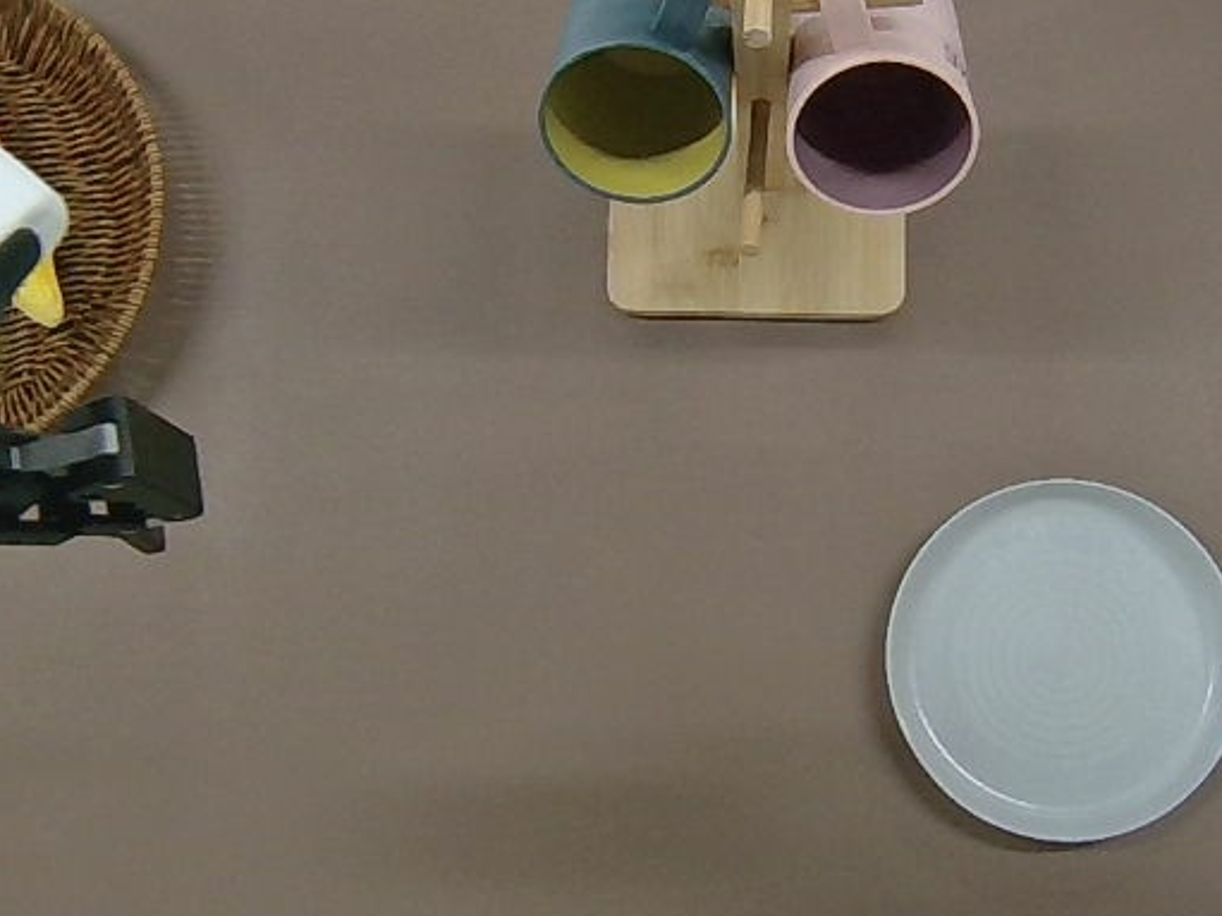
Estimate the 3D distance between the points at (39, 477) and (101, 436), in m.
0.022
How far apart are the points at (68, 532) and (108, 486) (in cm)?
3.6
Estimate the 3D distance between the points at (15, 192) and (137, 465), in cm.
10.5
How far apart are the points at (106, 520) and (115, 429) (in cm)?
5.0
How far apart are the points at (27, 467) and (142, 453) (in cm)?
3.2
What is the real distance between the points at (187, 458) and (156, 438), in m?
0.026
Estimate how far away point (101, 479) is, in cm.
49.1
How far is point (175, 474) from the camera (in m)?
0.539
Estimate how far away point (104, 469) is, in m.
0.489
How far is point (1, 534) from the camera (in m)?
0.500
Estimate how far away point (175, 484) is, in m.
0.523
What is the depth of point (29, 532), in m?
0.507
